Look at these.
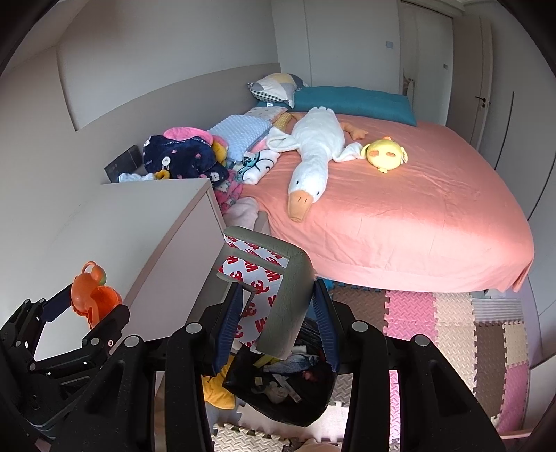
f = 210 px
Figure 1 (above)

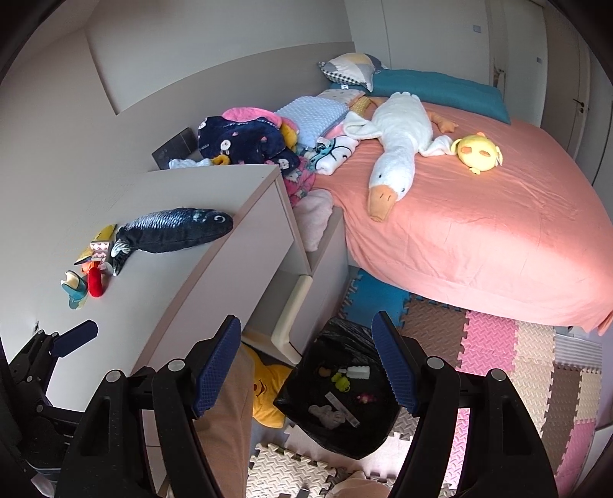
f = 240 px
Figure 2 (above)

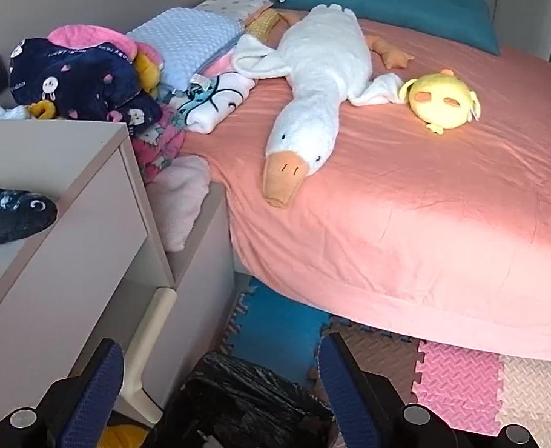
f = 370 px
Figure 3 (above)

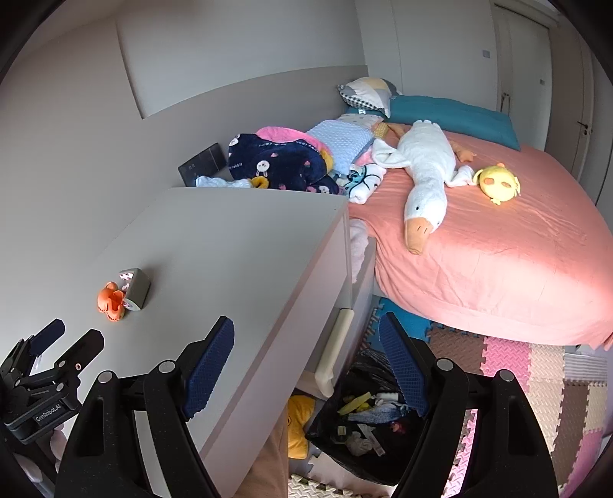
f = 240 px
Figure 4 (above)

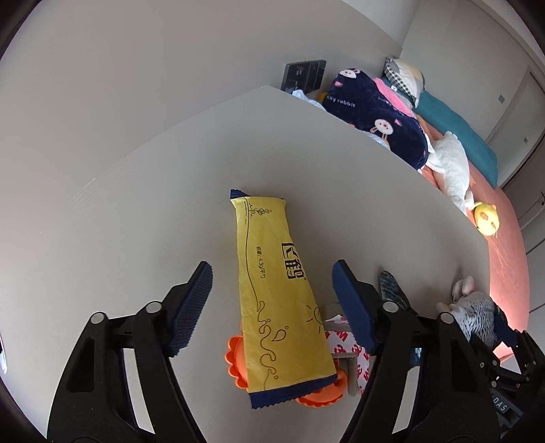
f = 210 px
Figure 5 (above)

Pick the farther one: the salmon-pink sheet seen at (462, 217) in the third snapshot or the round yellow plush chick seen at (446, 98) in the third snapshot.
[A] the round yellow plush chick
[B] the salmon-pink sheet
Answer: A
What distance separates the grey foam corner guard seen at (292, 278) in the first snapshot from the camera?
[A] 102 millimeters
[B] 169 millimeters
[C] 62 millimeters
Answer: A
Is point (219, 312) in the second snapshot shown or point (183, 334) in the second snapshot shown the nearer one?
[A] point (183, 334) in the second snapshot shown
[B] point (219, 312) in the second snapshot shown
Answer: A
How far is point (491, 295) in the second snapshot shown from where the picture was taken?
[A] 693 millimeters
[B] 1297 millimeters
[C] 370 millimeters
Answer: A
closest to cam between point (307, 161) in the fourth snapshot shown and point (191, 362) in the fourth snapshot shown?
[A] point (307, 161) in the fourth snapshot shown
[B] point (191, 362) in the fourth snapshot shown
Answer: B
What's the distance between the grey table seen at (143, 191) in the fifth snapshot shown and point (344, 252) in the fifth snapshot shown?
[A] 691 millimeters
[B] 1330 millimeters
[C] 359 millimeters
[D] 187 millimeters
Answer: D
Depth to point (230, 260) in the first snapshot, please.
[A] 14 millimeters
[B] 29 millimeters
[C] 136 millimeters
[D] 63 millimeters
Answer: C
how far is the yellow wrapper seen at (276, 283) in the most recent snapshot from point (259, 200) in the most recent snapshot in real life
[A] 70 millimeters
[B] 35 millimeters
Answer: A
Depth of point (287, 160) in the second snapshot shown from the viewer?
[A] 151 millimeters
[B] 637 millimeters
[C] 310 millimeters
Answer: B
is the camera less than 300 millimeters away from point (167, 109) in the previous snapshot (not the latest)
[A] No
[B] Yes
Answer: A
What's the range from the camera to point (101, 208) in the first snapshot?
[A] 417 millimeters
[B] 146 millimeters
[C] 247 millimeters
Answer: A
